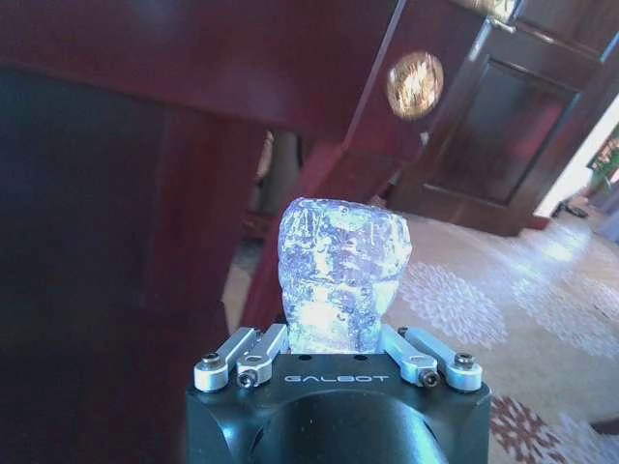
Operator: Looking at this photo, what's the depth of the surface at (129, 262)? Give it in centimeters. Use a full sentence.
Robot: In camera coordinates, the surface at (129, 262) has a depth of 76.3 cm.
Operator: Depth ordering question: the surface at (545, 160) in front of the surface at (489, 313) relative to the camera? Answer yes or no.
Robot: no
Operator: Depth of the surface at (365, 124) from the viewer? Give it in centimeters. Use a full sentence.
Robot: By my estimate, the surface at (365, 124) is 27.7 cm from the camera.
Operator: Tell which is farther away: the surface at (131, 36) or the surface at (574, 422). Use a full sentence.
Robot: Between the surface at (131, 36) and the surface at (574, 422), the more distant from the lens is the surface at (574, 422).
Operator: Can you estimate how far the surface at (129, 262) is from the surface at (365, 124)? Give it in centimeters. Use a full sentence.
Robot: A string stretched from the surface at (365, 124) to the surface at (129, 262) would measure 64.4 cm.
